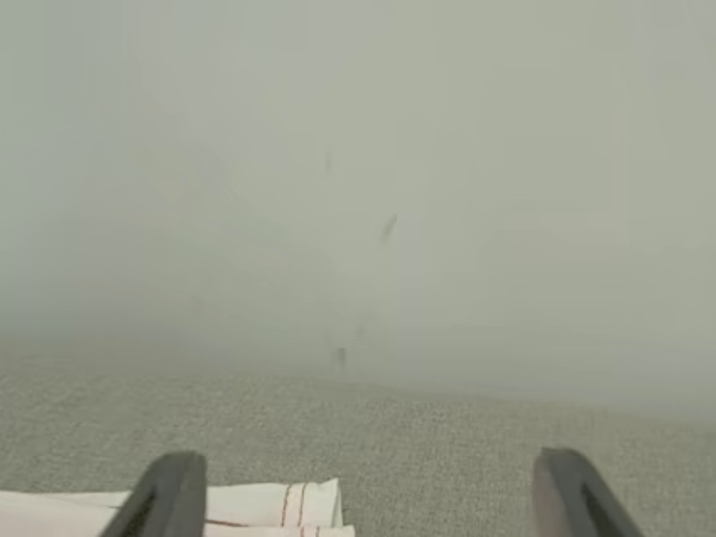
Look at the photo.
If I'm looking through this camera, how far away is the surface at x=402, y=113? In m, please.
Around 0.408 m.
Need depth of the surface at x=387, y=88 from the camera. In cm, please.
I'd estimate 40.4 cm.
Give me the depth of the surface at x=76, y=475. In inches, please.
10.9 in.
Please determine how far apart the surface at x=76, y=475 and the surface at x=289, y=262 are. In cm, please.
Around 21.3 cm, point to point.
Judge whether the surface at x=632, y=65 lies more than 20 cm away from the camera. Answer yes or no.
Yes.
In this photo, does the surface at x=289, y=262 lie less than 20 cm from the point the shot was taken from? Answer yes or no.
No.
